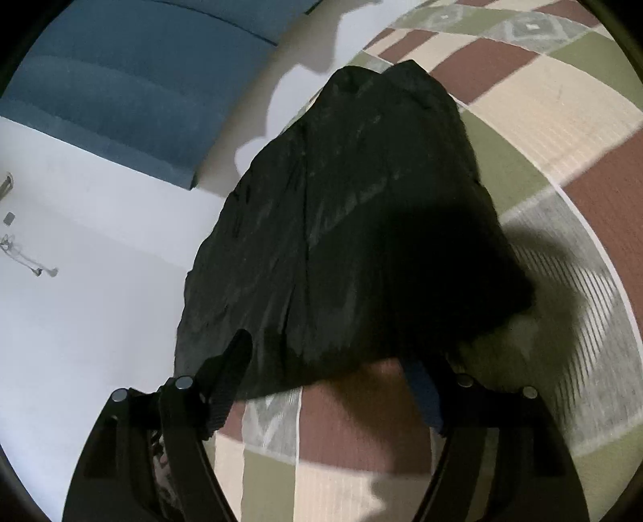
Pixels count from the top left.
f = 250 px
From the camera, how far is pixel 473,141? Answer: Pixel 473,141 sits about 4.7 inches away.
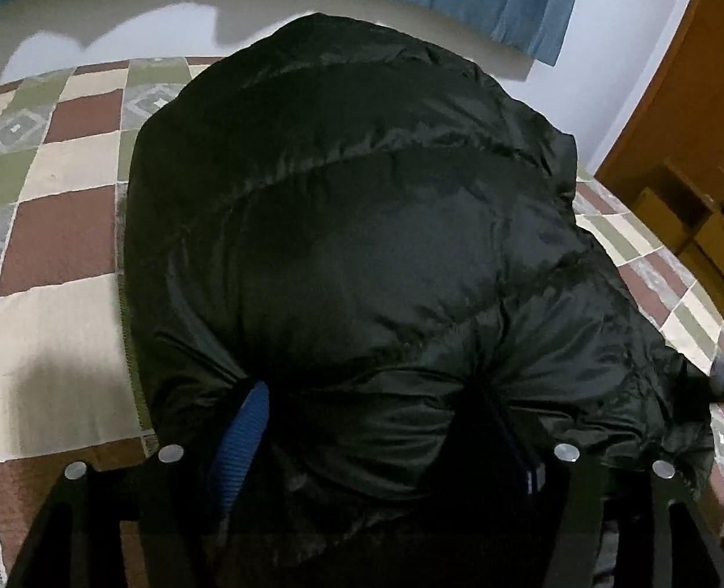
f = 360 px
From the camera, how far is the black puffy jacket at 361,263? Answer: The black puffy jacket at 361,263 sits about 4.1 inches away.
